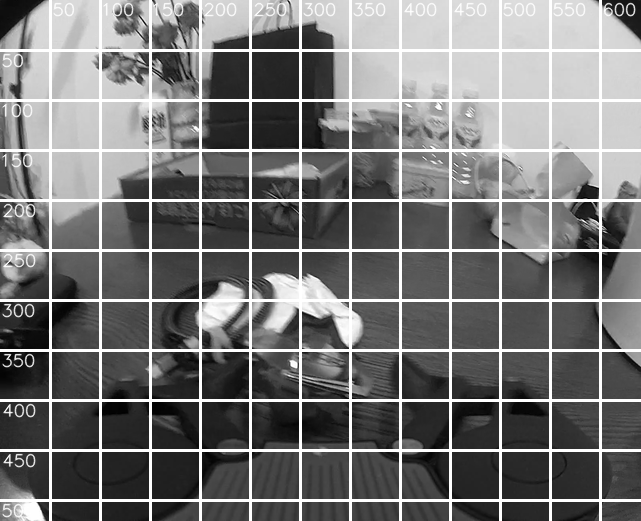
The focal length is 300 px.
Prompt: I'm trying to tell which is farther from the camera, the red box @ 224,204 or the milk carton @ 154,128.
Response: The milk carton

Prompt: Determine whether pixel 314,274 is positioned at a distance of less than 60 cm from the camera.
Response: Yes

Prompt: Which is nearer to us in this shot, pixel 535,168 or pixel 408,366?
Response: Pixel 408,366

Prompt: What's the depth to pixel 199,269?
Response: 27.2 cm

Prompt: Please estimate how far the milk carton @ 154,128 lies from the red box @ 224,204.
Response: 43.6 cm

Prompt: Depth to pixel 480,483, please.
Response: 4.1 cm

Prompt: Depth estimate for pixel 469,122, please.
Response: 44.6 cm

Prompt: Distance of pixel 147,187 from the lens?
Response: 34.9 cm

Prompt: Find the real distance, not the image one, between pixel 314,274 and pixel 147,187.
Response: 28.2 cm

